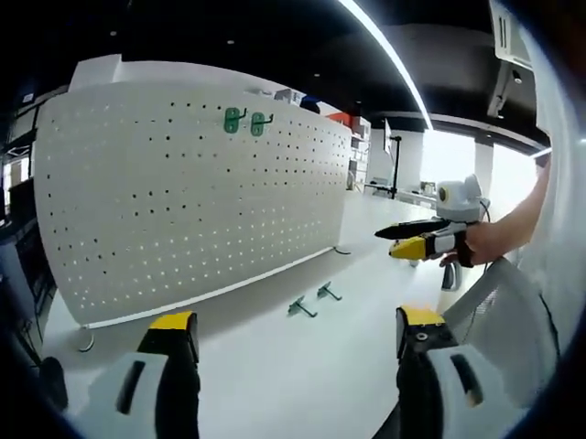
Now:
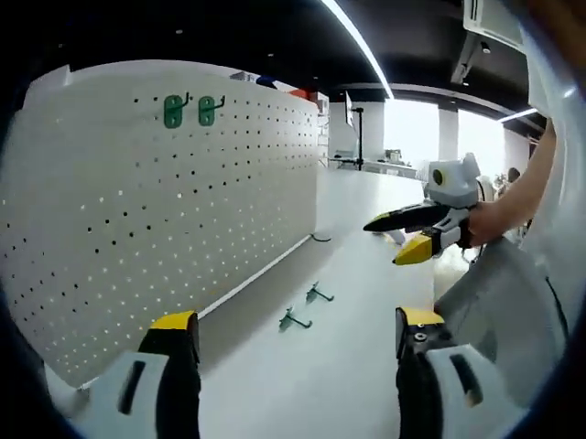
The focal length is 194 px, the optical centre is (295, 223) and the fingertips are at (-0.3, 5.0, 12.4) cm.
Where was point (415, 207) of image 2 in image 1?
[422, 221]
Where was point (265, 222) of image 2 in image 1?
[293, 224]
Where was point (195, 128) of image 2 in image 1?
[247, 136]
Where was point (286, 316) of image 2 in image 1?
[296, 304]
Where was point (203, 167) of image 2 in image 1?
[249, 169]
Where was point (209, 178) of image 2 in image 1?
[252, 179]
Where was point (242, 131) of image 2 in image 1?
[284, 144]
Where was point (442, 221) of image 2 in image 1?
[440, 230]
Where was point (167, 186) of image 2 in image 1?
[217, 179]
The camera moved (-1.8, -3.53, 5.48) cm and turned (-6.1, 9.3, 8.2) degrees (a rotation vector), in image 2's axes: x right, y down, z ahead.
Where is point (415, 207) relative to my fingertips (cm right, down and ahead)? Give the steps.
In image 1: (422, 221)
Lens distortion: too large to triangulate
Depth ≈ 26.4 cm
Right of the camera ≈ 18.9 cm
Down from the camera ≈ -2.6 cm
Offset = (right, down, depth) - fingertips = (18.9, -2.6, 26.4) - (-0.3, 5.0, 12.4) = (19.2, -7.6, 14.0) cm
Is that point where the fingertips would close? no
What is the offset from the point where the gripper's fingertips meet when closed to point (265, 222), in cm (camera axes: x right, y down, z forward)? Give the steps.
In image 1: (293, 224)
Lens distortion: small
Corrected for the turn = (293, 224) rotated by (6.1, -9.3, -8.2) degrees = (260, 206)
Disparity in y = 206 - 222 = -16 px
Pixels from centre = 206 - 223 = -17 px
Depth = (focal length · move down - pixels from centre · move ahead) / disparity = (194 · (-3.53) - (-17) · 5.48) / (-16) = (-684.82 - (-93.16)) / (-16) = -591.66 / (-16) = 37.0 cm
Right of the camera ≈ -5.9 cm
Down from the camera ≈ -0.1 cm
Offset = (right, down, depth) - fingertips = (-5.9, -0.1, 37.0) - (-0.3, 5.0, 12.4) = (-5.6, -5.1, 24.6) cm
Is that point where the fingertips would close? no
